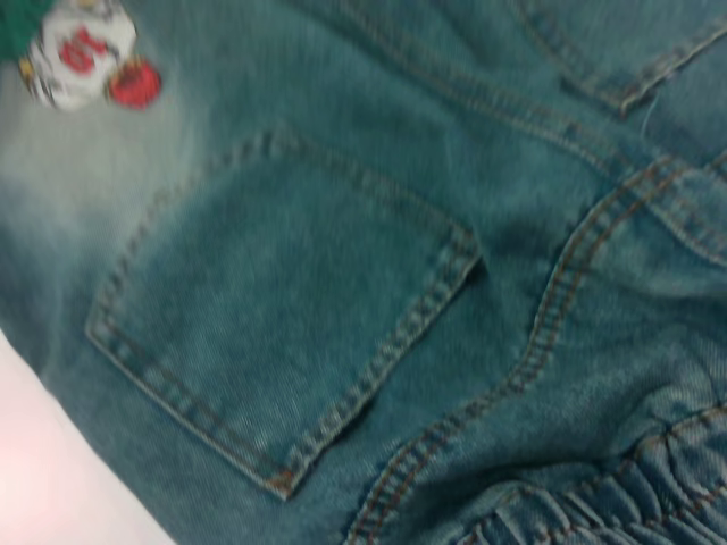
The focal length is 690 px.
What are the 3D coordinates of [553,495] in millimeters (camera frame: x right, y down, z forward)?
(60, 73, 227)

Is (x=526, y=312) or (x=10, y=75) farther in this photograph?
(x=10, y=75)

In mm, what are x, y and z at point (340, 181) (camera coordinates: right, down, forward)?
(-13, -38, 284)

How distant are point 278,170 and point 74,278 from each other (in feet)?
0.335

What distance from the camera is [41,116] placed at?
0.339m

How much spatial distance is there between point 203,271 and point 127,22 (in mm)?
145

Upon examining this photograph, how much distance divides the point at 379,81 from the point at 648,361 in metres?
0.154

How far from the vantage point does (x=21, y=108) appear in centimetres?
34.4

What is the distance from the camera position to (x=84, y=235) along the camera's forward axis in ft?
1.012

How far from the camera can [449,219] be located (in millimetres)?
263

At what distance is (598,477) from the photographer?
22.7cm

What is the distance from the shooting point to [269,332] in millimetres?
270

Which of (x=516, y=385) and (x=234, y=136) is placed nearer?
(x=516, y=385)

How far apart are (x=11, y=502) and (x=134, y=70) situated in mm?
199

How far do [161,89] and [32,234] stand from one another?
89mm

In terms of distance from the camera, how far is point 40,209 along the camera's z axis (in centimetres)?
32.0

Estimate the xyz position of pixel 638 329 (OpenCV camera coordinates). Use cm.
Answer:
(8.9, 1.9, 23.1)

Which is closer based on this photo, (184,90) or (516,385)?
(516,385)

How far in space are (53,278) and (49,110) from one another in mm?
89

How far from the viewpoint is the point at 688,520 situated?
0.702ft

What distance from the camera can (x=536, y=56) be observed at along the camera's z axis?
277 mm
